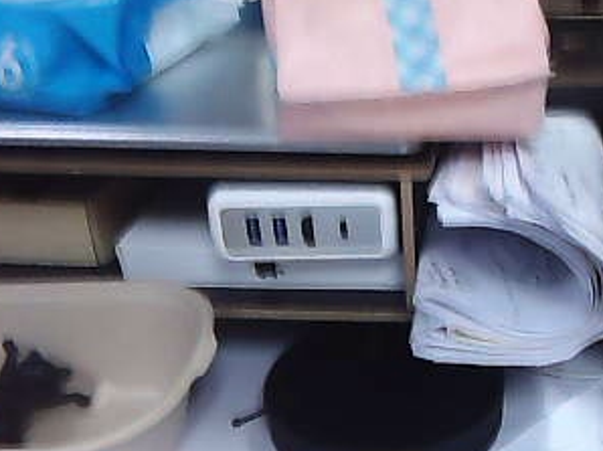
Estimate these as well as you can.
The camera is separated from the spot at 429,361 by 0.354 meters.
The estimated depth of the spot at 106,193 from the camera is 0.438 meters.
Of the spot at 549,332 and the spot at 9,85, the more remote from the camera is the spot at 9,85.
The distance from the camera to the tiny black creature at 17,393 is 0.403 meters.
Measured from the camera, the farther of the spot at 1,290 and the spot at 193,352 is the spot at 1,290.
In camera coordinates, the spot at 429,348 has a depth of 0.354 meters.
